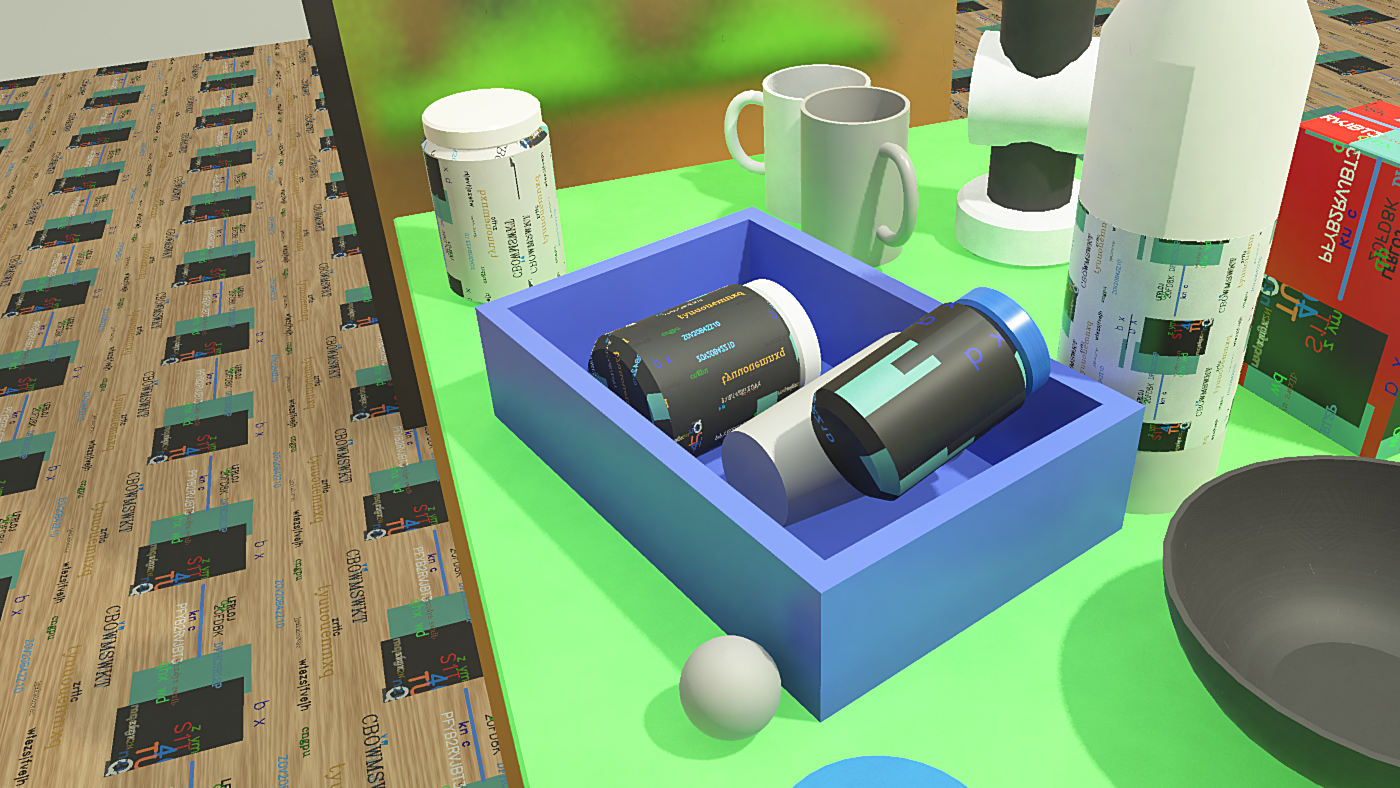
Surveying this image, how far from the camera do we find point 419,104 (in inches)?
40.65

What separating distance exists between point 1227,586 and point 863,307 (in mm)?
250

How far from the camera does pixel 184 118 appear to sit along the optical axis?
402.0 centimetres

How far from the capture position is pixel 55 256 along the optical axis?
315.2 cm

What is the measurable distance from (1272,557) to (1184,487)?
0.069 m

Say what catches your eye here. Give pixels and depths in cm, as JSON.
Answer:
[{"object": "ball", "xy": [730, 688], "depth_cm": 46.8}, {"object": "mug", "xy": [858, 172], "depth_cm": 79.5}]

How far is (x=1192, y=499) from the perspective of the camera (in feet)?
1.653

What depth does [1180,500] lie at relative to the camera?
0.596m

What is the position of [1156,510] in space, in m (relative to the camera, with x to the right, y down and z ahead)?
(0.233, 0.059, 0.597)

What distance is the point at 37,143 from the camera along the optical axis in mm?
3891

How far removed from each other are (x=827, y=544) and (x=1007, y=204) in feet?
1.148

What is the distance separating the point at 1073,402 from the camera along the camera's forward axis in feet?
1.862

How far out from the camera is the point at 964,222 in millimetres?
838

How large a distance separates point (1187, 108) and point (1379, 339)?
20.4 cm

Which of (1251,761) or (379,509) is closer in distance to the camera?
(1251,761)

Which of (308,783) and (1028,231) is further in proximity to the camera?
(308,783)

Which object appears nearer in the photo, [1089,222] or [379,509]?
[1089,222]

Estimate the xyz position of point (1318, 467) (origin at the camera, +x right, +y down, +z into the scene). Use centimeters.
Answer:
(27.7, 3.3, 52.4)
